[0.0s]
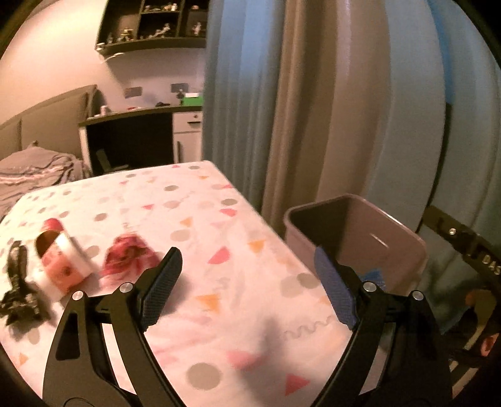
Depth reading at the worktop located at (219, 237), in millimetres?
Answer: 288 mm
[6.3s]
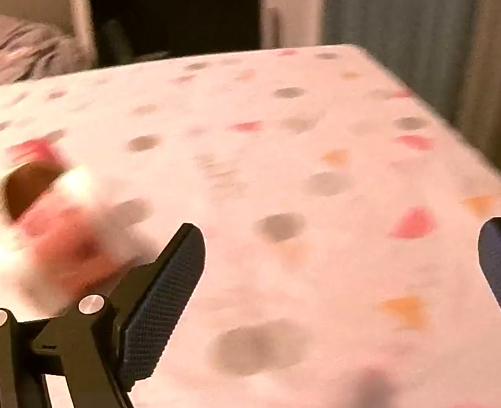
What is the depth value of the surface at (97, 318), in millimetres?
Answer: 79 mm
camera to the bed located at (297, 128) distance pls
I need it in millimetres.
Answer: 354 mm
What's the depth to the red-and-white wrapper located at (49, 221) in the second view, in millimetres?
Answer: 185 mm
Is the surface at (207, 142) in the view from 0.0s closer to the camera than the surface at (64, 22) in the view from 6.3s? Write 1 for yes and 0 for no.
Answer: 1
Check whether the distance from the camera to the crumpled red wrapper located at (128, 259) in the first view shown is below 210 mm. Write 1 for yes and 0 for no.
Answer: 1
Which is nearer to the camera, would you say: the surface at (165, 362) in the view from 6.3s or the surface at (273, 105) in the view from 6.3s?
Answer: the surface at (165, 362) in the view from 6.3s
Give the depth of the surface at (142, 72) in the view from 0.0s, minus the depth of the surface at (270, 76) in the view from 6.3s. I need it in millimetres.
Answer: 789 mm
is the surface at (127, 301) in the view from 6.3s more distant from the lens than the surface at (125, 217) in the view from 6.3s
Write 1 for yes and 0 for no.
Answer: 0
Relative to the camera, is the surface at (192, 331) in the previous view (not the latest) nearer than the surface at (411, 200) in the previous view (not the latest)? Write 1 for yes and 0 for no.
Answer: 1
